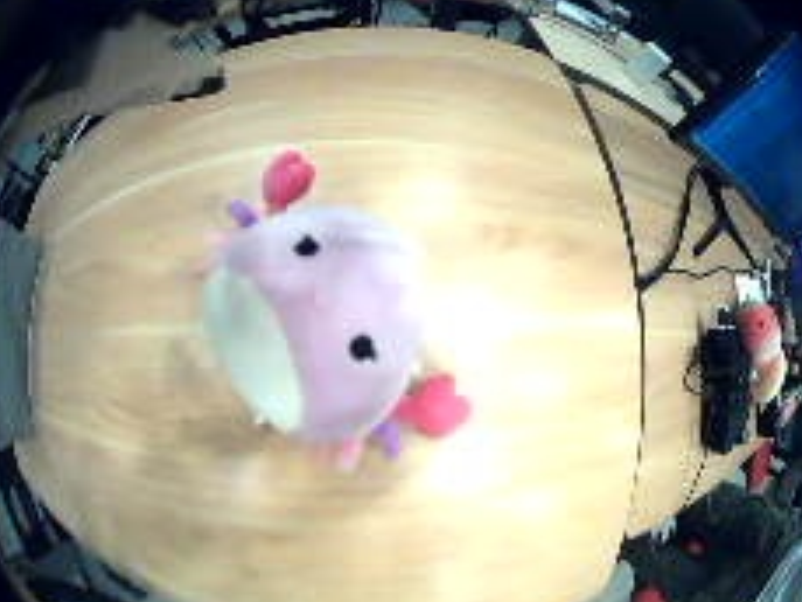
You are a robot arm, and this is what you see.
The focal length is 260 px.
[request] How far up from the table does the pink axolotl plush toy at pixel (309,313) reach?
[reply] 9.1 cm
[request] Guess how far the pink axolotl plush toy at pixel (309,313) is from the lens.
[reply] 9.2 cm
